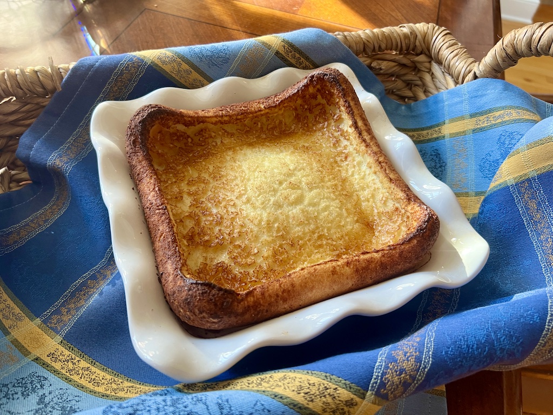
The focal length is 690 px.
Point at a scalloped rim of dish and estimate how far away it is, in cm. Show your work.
Position in the image: (292, 326)
Opposite edges: (112, 237), (483, 240)
Size in the image = √((483 - 112)² + (240 - 237)²) = 371 px
True size ≈ 26.0 cm
Distance = focal length · true size / size in the image = 690 · 26.0 / 371 = 48.4 cm
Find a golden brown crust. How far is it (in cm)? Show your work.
Position in the image: (294, 282)
Opposite edges: (146, 218), (438, 232)
Size in the image = √((438 - 146)² + (232 - 218)²) = 292 px
True size ≈ 20.5 cm
Distance = focal length · true size / size in the image = 690 · 20.5 / 292 = 48.4 cm
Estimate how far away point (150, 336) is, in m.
0.44
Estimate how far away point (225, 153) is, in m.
0.56
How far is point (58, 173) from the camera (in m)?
0.57
